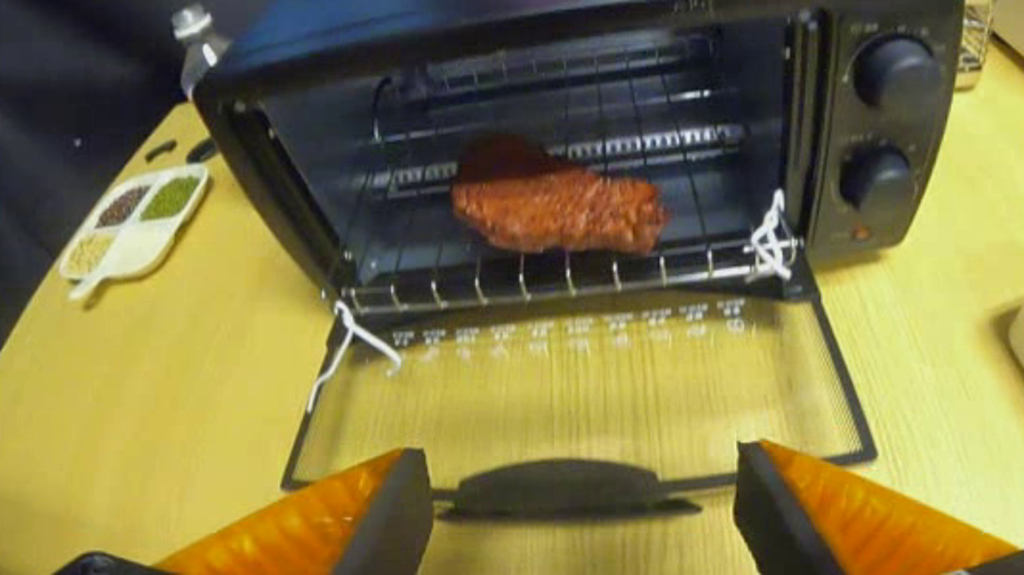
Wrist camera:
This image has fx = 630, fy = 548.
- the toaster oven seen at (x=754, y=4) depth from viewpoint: 20.9 centimeters
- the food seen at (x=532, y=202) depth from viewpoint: 28.1 centimeters
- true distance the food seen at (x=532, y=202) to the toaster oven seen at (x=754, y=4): 13.7 centimeters
